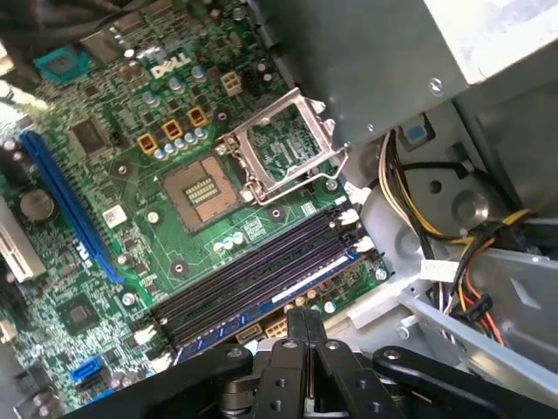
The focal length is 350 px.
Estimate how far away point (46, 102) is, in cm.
22.1
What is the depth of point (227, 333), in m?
0.203
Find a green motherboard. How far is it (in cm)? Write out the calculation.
Pixel: (131, 131)
Edge pixels: (44, 83), (209, 273)
Size in the image = √((209 − 44)² + (273 − 83)²) = 252 px
Real size ≈ 16.4 cm
Depth = focal length × real size ÷ size in the image = 350 × 16.4 ÷ 252 = 22.8 cm
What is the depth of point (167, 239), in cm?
22.9
